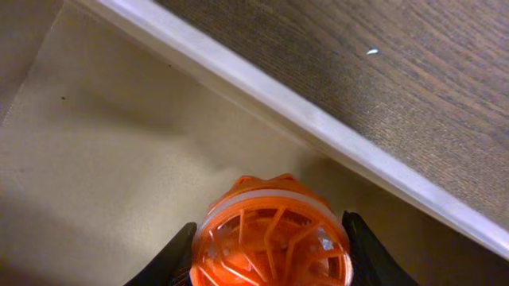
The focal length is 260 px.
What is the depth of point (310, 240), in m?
0.08
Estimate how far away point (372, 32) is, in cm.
13.6
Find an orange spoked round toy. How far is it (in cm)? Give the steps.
Pixel: (271, 239)
Edges: (197, 230), (342, 229)
Size in the image = sqrt((342 - 197)**2 + (230 - 229)**2) = 145 px
Actual size ~ 4.8 cm
Distance from the camera = focal length * actual size / size in the image = 260 * 4.8 / 145 = 8.6 cm
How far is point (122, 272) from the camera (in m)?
0.14
